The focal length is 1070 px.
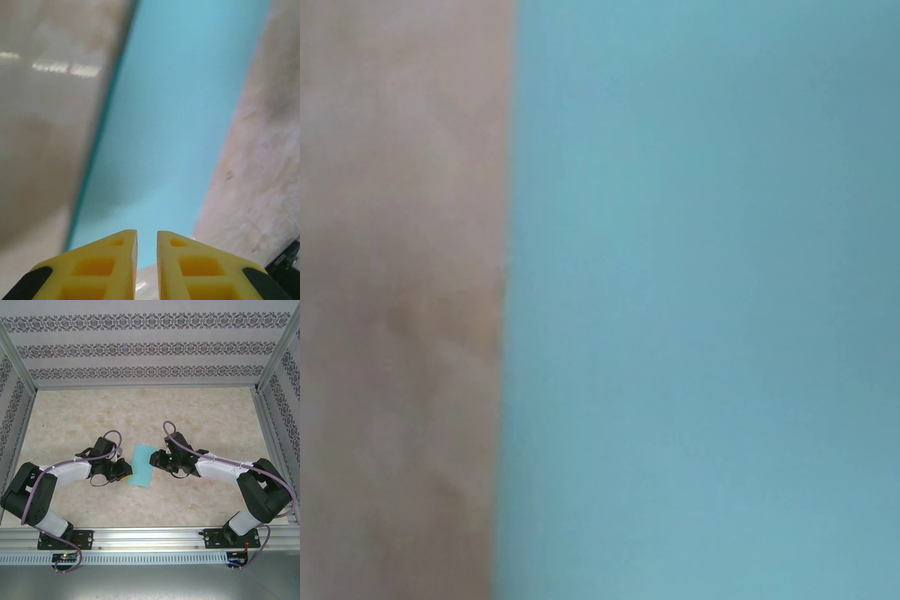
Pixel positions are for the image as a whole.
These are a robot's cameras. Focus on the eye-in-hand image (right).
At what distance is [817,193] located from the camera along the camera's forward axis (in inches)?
5.85

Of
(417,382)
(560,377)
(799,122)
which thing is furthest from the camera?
(417,382)

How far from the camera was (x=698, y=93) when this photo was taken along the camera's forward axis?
163mm

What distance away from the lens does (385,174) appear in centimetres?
22.3

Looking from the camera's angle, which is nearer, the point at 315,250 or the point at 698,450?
the point at 698,450

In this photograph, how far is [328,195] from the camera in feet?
0.782

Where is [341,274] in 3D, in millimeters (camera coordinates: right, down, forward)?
(-54, -5, 236)

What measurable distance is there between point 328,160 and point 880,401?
14.1 cm

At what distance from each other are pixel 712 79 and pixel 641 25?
0.057 ft

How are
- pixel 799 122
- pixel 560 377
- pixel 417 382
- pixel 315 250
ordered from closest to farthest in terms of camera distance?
pixel 799 122 < pixel 560 377 < pixel 417 382 < pixel 315 250

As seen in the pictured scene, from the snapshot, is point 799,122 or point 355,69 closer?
point 799,122

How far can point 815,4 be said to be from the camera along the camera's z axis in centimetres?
14.8

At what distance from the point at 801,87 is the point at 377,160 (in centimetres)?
10.4

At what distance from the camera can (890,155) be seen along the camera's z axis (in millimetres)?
140

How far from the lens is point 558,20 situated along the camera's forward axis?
18.5cm

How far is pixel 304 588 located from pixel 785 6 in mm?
180

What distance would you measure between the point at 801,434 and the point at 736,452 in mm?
13

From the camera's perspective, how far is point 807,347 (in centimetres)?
15.1

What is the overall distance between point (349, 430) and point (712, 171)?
11.4 cm

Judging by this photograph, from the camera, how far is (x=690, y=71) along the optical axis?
16.4 centimetres

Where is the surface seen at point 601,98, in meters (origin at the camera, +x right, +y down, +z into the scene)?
(0.001, -0.033, 0.178)

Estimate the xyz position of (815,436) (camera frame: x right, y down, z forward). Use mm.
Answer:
(31, 20, 151)

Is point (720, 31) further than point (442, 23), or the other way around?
point (442, 23)
